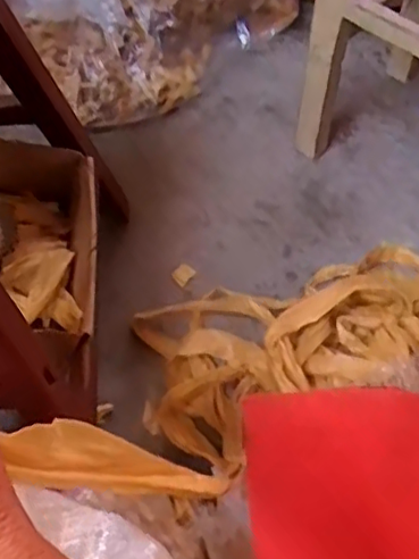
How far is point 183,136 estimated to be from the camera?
0.95 metres

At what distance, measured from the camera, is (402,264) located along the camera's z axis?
0.81 meters

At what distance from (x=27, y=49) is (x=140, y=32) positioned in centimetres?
36.7

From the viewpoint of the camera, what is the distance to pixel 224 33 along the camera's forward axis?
3.350 ft

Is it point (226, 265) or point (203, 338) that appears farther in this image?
point (226, 265)

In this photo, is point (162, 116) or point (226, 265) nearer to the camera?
point (226, 265)

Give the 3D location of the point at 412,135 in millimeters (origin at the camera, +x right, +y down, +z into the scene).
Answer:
(310, -220, 1022)

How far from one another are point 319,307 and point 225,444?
0.17m

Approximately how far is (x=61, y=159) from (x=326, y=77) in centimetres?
32.4

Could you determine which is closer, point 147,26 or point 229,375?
point 229,375

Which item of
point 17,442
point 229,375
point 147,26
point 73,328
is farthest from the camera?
point 147,26

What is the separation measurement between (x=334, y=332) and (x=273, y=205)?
0.23 m

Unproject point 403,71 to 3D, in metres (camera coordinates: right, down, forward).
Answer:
(0.288, -0.309, 0.986)

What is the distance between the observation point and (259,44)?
0.97 meters

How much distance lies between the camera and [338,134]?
0.98 metres

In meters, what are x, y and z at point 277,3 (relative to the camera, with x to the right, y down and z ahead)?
(0.106, -0.426, 1.017)

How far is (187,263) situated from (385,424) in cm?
38.9

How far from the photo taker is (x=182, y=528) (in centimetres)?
60.4

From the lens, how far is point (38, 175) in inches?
27.11

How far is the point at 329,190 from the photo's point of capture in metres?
0.89

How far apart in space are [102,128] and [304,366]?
1.518 feet

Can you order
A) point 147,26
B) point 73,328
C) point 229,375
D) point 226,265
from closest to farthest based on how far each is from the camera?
point 73,328, point 229,375, point 226,265, point 147,26

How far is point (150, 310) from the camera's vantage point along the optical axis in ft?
2.54
